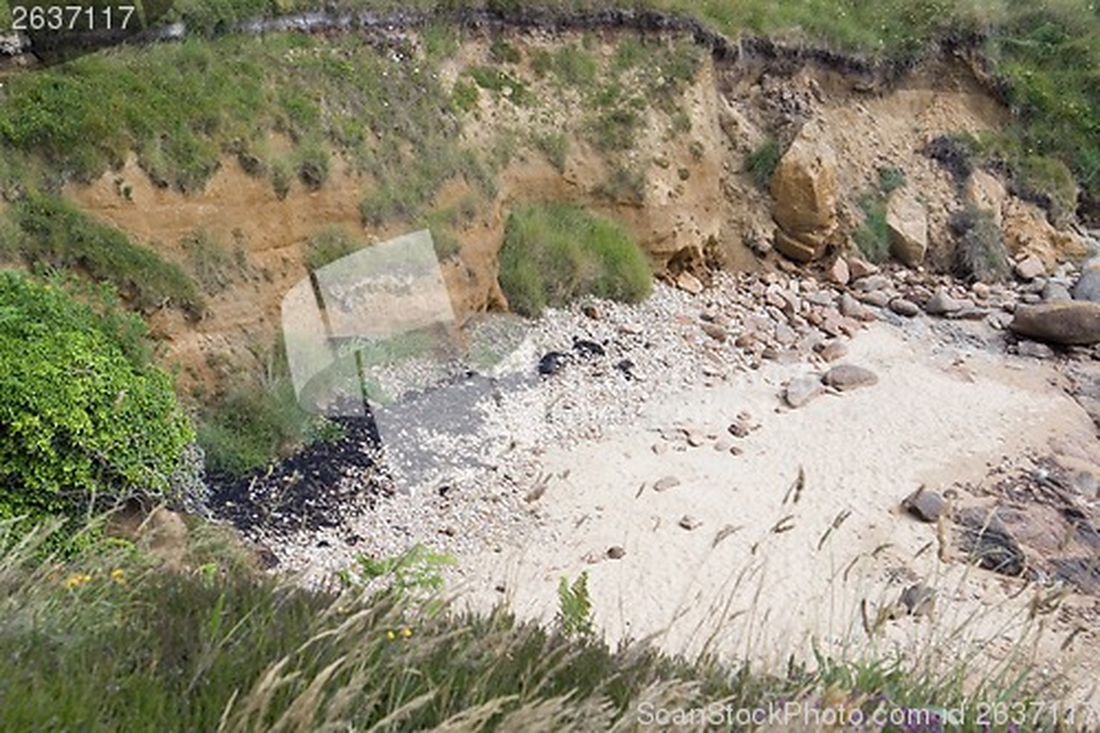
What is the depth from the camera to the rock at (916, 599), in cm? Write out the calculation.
Edges: (898, 599), (934, 599)
True span across the view ≈ 31.7 cm
Span in the image = 934 − 898 = 36 px
Focal length ≈ 1120 px
Distance = focal length × true span ÷ span in the image = 1120 × 31.7 ÷ 36 = 986.2 cm
